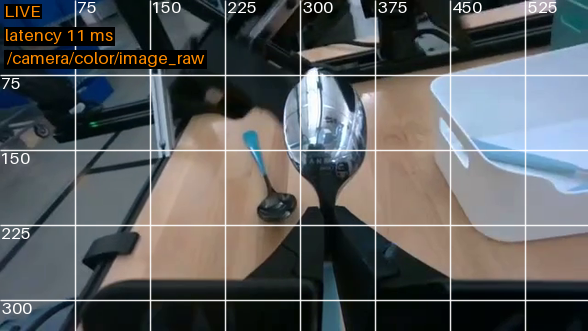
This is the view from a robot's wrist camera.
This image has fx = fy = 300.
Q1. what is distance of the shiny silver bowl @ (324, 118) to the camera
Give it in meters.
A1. 0.100 m

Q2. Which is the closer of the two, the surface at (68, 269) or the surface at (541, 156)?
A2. the surface at (541, 156)

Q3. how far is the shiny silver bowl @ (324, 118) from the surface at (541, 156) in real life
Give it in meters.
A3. 0.263 m

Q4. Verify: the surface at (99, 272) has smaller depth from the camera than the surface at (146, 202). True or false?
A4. true

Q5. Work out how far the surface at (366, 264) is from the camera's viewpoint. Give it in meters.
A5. 0.064 m

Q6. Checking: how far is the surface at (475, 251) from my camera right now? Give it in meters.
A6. 0.224 m

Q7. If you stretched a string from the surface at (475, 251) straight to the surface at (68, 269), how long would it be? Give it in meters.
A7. 1.829 m

